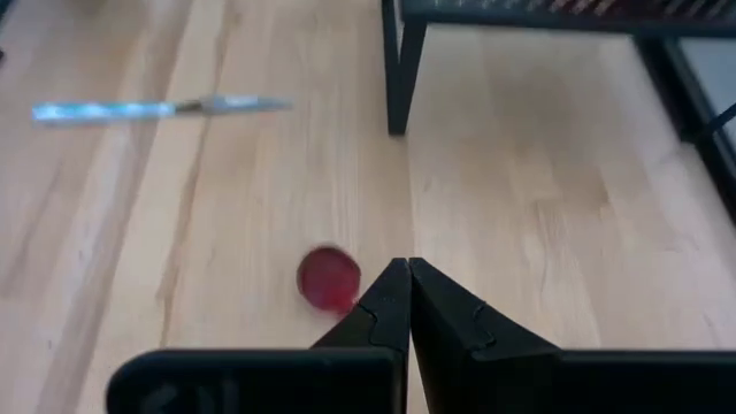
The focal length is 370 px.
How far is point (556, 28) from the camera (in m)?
0.249
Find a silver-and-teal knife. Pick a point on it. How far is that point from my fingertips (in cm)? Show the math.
Where the fingertips would meet: at (404, 271), depth: about 10.9 cm
Silver-and-teal knife: at (52, 113), depth: about 33.7 cm
Forward = object depth - fingertip depth = 33.7 - 10.9 = 22.8 cm
Right of the fingertips: about -30.1 cm
Down from the fingertips: about -10.6 cm
Straight-line distance = sqrt(forward^2 + right^2 + down^2) = sqrt(22.8^2 + (-30.1)^2 + (-10.6)^2) = 39.2 cm
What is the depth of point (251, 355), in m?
0.035
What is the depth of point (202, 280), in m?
0.285
